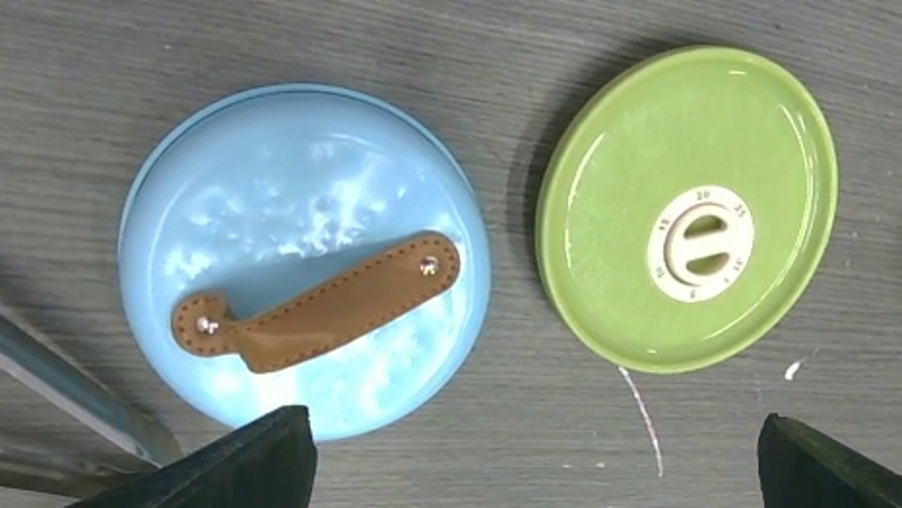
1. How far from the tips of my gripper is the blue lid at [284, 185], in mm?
106
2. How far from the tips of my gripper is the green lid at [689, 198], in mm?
141
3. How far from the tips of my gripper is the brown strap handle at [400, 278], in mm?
89
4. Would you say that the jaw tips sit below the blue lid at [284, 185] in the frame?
yes
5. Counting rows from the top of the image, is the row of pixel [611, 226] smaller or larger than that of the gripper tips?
smaller
